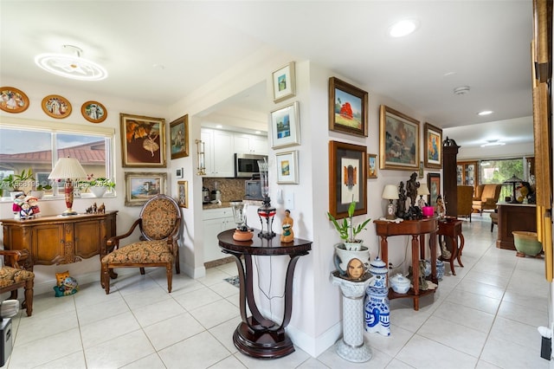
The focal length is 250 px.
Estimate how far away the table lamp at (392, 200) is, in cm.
259.6
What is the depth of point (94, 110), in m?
3.26
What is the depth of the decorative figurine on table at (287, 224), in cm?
180.5
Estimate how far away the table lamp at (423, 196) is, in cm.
313.5
